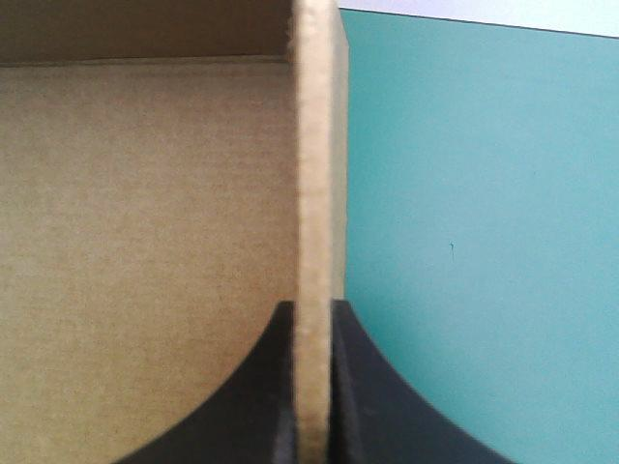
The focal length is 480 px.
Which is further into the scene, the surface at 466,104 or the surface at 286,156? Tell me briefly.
I'd go with the surface at 466,104.
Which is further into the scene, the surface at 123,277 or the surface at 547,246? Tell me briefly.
I'd go with the surface at 547,246.
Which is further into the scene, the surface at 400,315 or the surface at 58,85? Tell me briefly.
I'd go with the surface at 400,315.
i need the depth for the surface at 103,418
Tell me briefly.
Somewhere near 181 mm.
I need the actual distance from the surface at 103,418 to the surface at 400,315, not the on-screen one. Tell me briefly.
241 mm or so.
